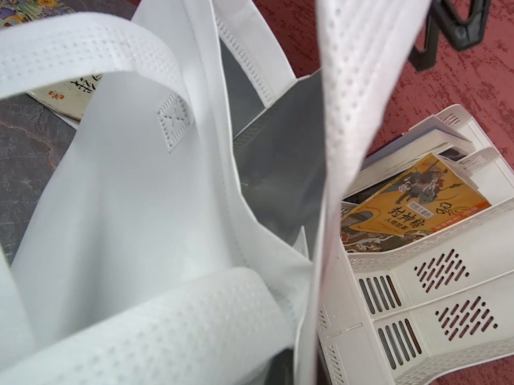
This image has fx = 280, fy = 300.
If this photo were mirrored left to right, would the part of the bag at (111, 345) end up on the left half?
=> No.
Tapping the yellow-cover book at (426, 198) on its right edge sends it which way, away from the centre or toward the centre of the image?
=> Toward the centre.
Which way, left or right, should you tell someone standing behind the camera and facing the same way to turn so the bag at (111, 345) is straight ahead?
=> Left.
